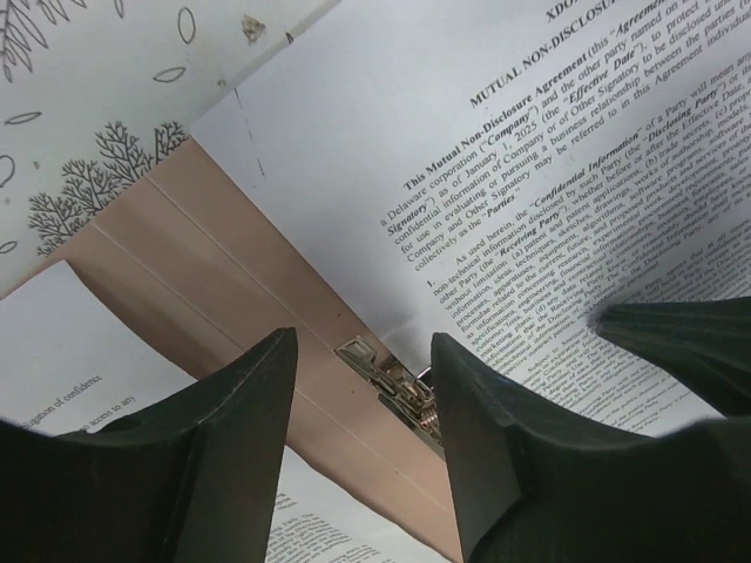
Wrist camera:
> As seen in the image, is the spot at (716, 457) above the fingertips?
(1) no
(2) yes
1
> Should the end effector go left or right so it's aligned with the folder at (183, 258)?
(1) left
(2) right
1
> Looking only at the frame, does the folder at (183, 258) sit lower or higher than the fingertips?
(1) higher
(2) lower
1
